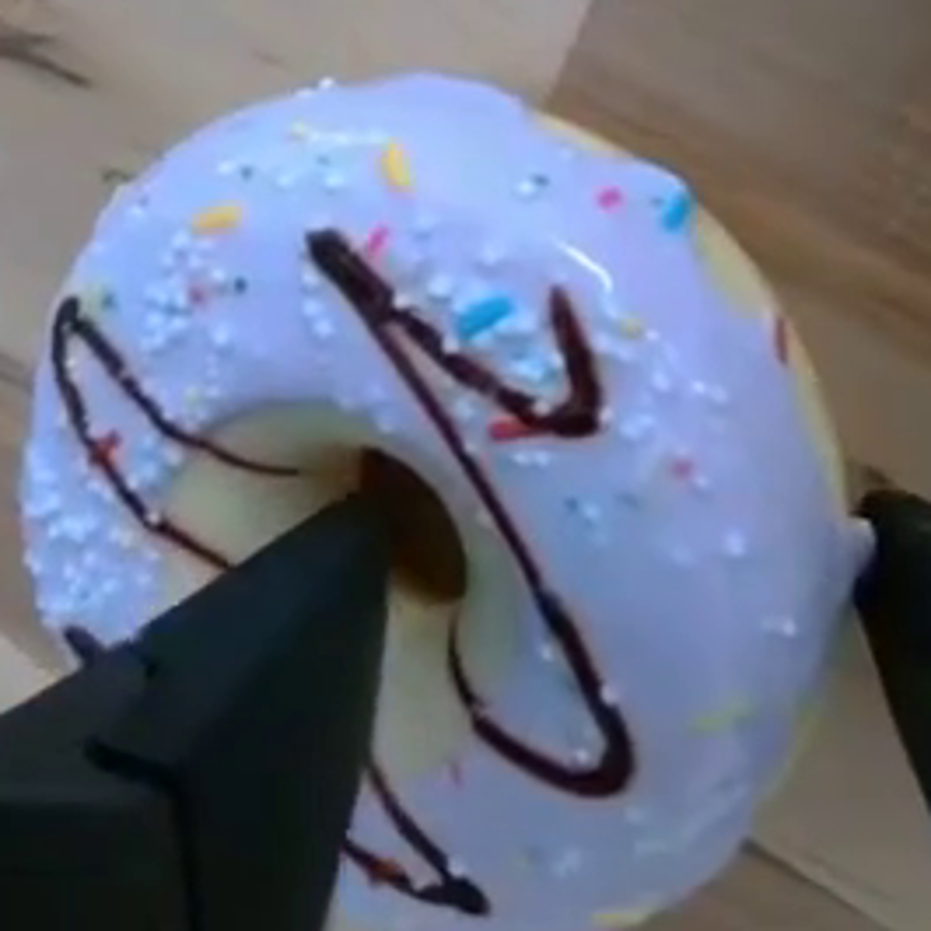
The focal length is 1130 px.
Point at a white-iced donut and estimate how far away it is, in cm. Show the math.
Position in the image: (449, 498)
Edges: (143, 170), (751, 814)
Apparent size = sqrt((751 - 143)^2 + (814 - 170)^2) = 886 px
Real size: about 7.1 cm
Distance from the camera = focal length * real size / apparent size = 1130 * 7.1 / 886 = 9.1 cm
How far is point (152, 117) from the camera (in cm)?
12.6
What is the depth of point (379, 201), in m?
0.083
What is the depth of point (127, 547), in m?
0.098
